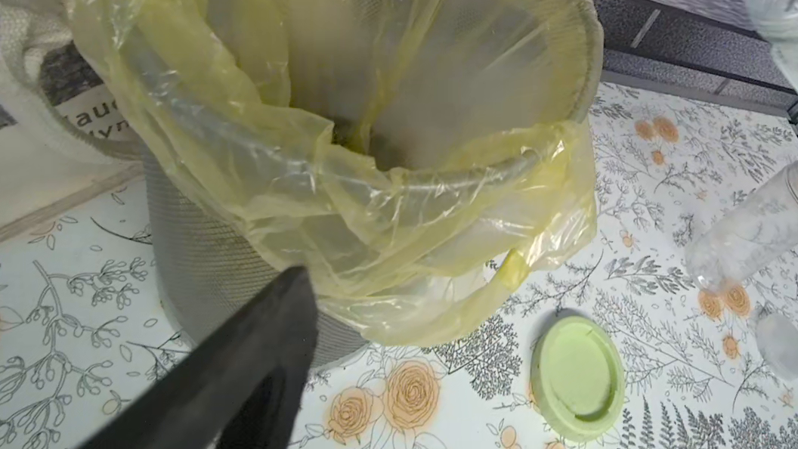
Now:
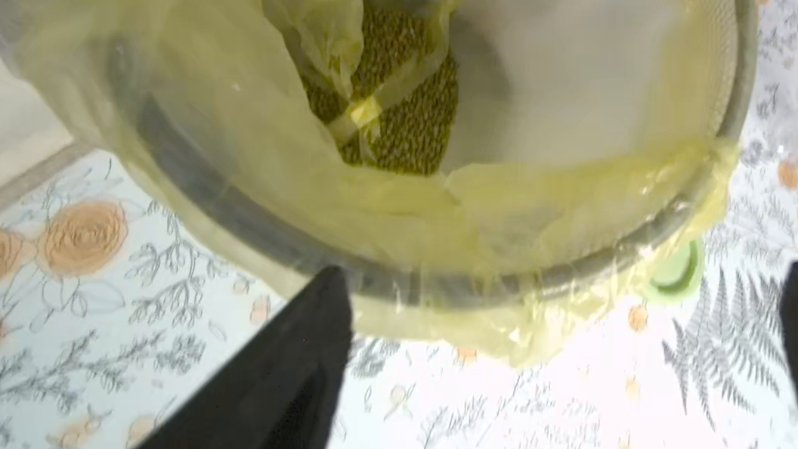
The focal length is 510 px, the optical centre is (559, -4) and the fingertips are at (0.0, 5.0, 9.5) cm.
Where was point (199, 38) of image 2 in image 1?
[171, 3]
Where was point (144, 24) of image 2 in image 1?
out of view
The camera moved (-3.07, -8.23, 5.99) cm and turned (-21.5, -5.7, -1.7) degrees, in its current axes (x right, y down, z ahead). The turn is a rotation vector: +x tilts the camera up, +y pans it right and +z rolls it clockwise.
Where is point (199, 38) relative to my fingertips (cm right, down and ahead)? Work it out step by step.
Same point in image 1: (171, 3)
Lens distortion: small
With the camera's turn undone = (171, 3) rotated by (21.5, 5.7, 1.7) degrees = (225, -202)
Parallax in y = -202 − 38 = -240 px
Pixels from centre = -202 − (-4) = -198 px
Depth = (focal length × move down − pixels from centre × move ahead) / parallax = (510 × (-8.23) − (-198) × 5.99) / (-240) = (-4197.3 − (-1186.02)) / (-240) = -3011.28 / (-240) = 12.5 cm
Right of the camera = (x − centre x) × depth / focal length = (199 − 559) × 12.5 / 510 = -8.8 cm
Down from the camera = (y − centre y) × depth / focal length = (38 − (-4)) × 12.5 / 510 = 1.0 cm
From the fingertips = (right, down, depth) − fingertips = (-8.8, 1.0, 12.5) − (0.0, 5.0, 9.5) = (-8.8, -4.0, 3.0) cm
Between the fingers? no
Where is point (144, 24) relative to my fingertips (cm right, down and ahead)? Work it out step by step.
Same point in image 1: out of view, so can't triangulate
Depth by eye ≈ 11.3 cm
Right of the camera = (x − centre x) × depth / focal length = (144 − 559) × 11.3 / 510 = -9.2 cm
Down from the camera = (y − centre y) × depth / focal length = (24 − (-4)) × 11.3 / 510 = 0.6 cm
From the fingertips = (right, down, depth) − fingertips = (-9.2, 0.6, 11.3) − (0.0, 5.0, 9.5) = (-9.2, -4.4, 1.8) cm
Between the fingers? no
